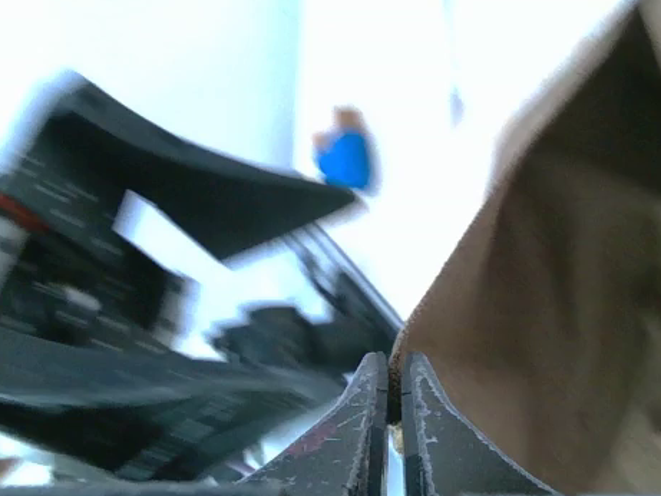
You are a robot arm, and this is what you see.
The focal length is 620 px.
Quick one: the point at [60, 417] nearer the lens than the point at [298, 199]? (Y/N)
Y.
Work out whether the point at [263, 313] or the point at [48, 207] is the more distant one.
The point at [263, 313].
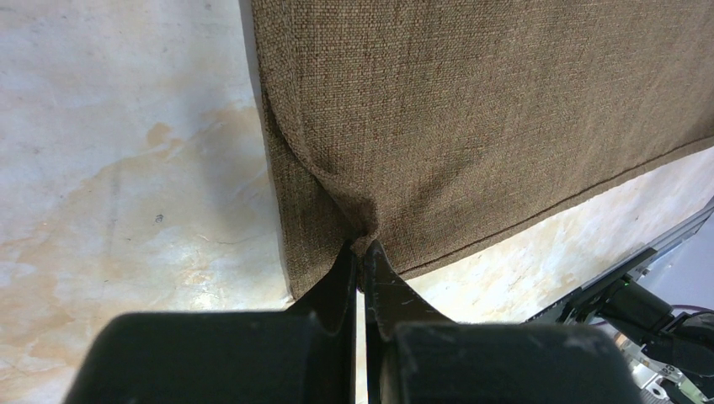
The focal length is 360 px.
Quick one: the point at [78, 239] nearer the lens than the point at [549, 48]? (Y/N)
Y.
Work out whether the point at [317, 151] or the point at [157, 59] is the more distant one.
The point at [317, 151].
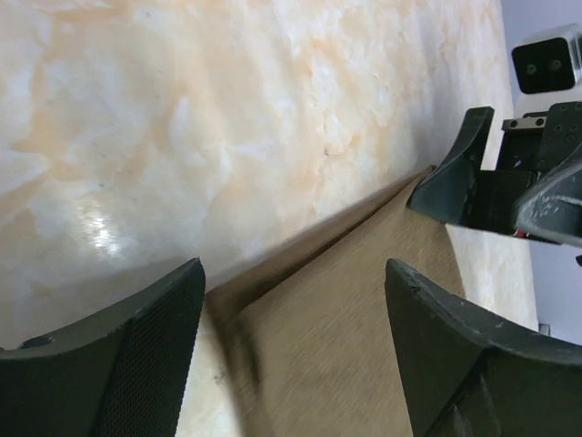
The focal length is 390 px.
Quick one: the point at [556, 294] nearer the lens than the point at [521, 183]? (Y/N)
N.
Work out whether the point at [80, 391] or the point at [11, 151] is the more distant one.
The point at [11, 151].
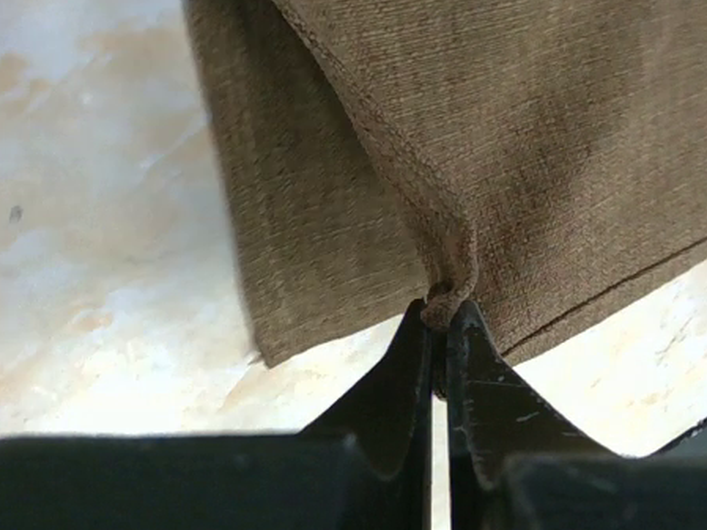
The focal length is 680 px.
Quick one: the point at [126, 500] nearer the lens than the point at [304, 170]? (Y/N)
Y.
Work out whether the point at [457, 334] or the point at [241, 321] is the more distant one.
The point at [241, 321].
